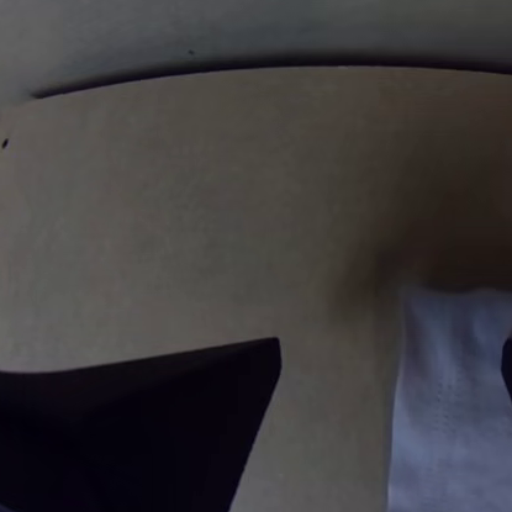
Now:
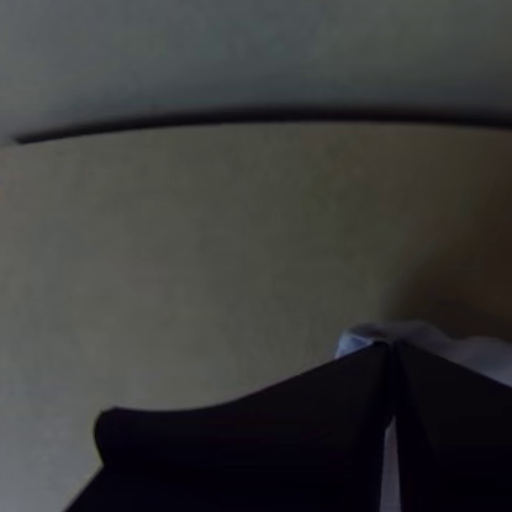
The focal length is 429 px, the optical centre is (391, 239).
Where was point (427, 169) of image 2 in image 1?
[482, 117]
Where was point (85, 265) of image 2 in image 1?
[117, 216]
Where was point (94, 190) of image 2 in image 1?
[125, 139]
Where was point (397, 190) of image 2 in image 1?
[454, 136]
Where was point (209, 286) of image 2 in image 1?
[257, 232]
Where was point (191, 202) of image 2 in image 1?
[236, 148]
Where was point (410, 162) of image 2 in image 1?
[465, 109]
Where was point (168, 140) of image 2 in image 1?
[207, 86]
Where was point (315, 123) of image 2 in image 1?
[366, 70]
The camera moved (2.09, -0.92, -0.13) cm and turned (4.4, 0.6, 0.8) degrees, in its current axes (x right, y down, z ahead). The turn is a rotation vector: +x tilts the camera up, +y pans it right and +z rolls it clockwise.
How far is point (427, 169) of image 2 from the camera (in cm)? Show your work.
Same point in image 1: (482, 117)
Lens distortion: too large to triangulate
Depth ≈ 17.8 cm
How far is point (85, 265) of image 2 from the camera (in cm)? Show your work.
Same point in image 1: (117, 216)
Lens distortion: too large to triangulate
Depth ≈ 17.9 cm
